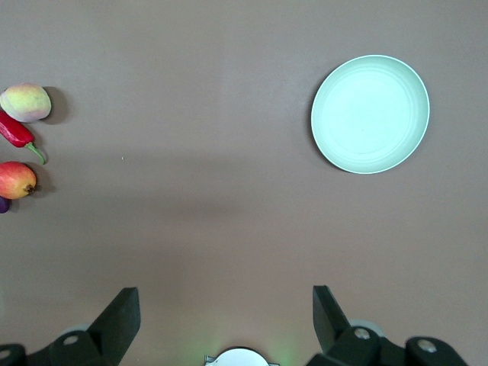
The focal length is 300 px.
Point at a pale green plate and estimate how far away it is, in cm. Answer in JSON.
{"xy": [371, 110], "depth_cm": 58.5}
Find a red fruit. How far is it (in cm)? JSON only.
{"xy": [17, 178], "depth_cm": 60.7}
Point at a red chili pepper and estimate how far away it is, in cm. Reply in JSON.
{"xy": [14, 131], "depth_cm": 60.5}
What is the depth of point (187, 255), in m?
0.68
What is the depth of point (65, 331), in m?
0.75
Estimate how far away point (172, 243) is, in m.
0.68
